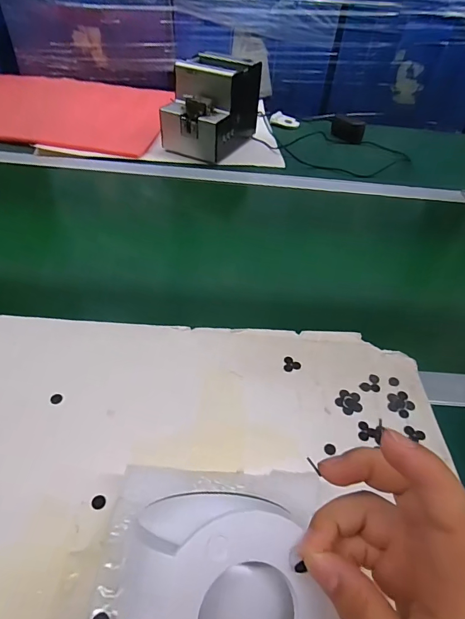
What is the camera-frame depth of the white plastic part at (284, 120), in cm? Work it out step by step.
Edge pixels: (270, 117), (300, 124)
True span across the view ≈ 7.5 cm
Apparent span = sqrt((300 - 270)^2 + (124 - 117)^2) = 31 px
Focal length ≈ 380 px
Distance from the camera = focal length * true span / apparent span = 380 * 7.5 / 31 = 91.9 cm
